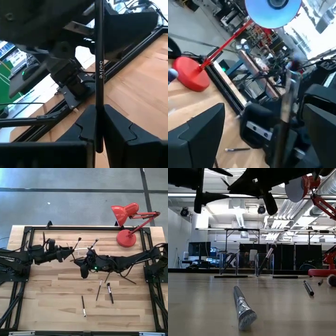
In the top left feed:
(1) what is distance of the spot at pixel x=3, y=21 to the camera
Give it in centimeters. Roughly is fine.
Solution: Its depth is about 11 centimeters.
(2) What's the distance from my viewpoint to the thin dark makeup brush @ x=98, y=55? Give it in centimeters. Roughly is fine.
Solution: I'd estimate 9 centimeters.
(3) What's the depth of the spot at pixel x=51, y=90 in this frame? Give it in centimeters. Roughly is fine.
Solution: About 72 centimeters from the camera.
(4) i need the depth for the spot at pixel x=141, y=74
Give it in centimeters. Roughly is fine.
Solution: Roughly 45 centimeters.
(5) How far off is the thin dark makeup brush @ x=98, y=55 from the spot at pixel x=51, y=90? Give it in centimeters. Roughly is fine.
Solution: approx 65 centimeters
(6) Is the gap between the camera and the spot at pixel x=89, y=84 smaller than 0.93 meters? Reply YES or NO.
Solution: YES
